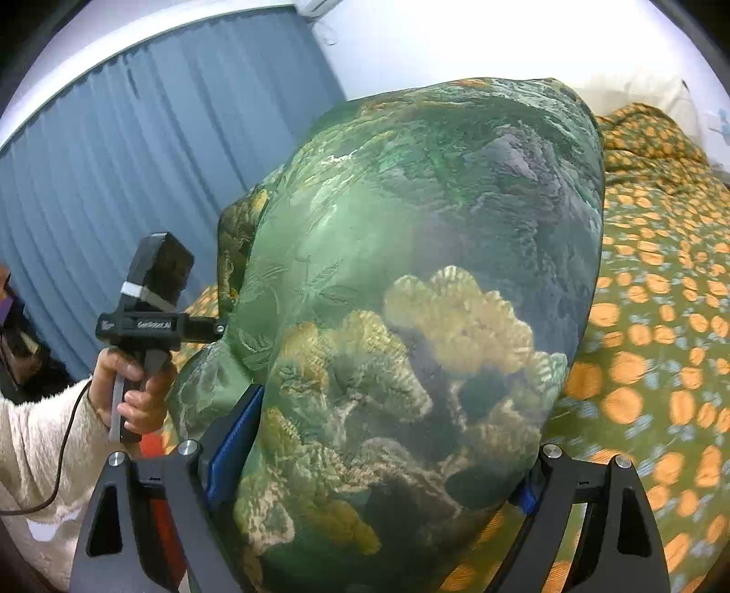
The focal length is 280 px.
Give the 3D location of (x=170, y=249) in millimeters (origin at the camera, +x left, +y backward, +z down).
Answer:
(192, -218, -62)

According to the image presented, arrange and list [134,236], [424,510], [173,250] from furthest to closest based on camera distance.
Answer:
1. [134,236]
2. [173,250]
3. [424,510]

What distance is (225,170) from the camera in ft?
4.842

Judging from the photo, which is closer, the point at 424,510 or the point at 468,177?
the point at 424,510

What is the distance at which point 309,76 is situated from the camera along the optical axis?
1619mm

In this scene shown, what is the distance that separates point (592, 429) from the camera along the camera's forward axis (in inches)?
6.16

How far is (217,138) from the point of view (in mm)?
1367

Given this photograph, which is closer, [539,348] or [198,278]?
[539,348]

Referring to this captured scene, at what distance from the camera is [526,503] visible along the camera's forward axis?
6.3 centimetres

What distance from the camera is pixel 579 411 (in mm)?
182

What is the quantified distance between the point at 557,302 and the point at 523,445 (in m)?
0.041

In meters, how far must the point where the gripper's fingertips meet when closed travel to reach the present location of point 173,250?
0.237

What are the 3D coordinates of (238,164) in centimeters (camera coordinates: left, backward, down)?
(85.1, -152.0, -98.1)

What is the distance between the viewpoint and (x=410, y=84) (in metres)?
1.433

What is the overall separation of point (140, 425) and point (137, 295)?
0.129 meters

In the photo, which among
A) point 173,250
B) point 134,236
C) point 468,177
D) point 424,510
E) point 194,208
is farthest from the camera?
point 194,208

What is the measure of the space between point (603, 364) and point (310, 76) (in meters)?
2.526

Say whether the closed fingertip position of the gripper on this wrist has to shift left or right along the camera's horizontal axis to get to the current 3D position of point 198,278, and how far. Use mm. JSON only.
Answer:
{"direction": "left", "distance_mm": 1060}

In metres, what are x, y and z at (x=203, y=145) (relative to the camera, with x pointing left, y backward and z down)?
(1.052, -1.321, -1.075)

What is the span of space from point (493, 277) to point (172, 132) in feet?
6.579

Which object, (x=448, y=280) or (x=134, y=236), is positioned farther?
(x=134, y=236)

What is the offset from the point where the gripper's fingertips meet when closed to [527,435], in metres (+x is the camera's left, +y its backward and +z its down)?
(-0.041, 0.070, -0.004)

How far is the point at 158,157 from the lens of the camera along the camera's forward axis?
114.4 cm

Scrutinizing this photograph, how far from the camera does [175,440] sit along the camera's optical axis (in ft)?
1.169

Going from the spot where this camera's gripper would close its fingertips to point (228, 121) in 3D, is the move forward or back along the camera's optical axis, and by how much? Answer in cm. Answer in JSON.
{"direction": "forward", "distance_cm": 123.7}

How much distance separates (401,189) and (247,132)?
201.0 centimetres

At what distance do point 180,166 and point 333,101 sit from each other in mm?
1334
